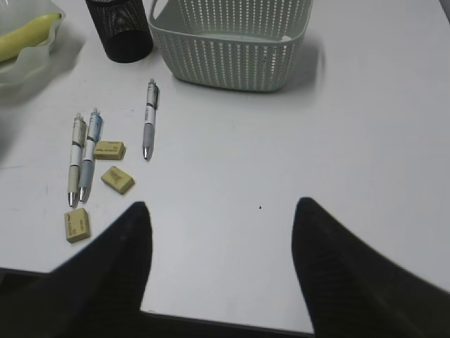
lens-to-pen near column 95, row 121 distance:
45.0 centimeters
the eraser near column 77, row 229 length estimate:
3.2 centimeters
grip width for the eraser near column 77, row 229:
2.3 centimeters
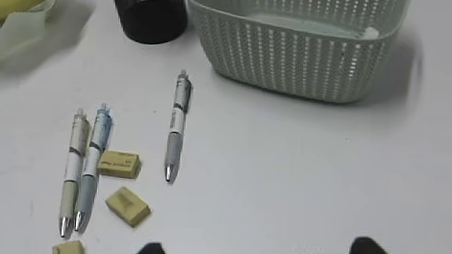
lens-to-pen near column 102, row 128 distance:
44.5 centimeters
